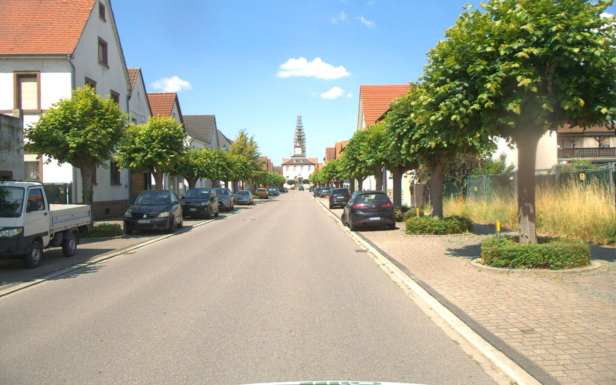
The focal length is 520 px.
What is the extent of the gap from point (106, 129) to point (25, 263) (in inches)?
314

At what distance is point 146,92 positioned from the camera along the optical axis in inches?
1376

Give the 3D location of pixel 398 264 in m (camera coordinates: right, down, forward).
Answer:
(1.77, 1.49, 10.74)

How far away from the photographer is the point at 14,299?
25.6ft

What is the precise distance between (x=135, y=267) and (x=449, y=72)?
24.2ft

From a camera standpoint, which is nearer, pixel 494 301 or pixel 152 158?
pixel 494 301

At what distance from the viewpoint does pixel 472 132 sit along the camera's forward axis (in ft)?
32.5

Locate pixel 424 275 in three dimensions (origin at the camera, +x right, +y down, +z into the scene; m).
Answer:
(2.00, 1.47, 9.30)

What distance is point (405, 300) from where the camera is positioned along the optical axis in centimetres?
741

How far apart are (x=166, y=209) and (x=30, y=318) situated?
13.1 metres

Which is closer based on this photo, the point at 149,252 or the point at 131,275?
the point at 131,275

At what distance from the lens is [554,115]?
31.3 ft

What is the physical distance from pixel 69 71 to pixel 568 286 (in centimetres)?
2277

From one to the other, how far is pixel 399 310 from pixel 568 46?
4949 millimetres

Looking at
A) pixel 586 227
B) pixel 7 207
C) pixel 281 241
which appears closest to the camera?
pixel 7 207

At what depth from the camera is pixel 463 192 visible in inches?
1130

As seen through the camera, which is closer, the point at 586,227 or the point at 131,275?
the point at 131,275

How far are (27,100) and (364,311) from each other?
22.7m

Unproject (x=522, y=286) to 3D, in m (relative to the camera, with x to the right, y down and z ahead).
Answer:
(3.20, 1.42, 7.92)

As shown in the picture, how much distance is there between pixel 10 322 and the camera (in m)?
6.35

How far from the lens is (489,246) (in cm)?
994

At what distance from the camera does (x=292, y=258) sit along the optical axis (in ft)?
38.5

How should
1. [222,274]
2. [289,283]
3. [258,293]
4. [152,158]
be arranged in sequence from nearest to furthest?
[258,293], [289,283], [222,274], [152,158]
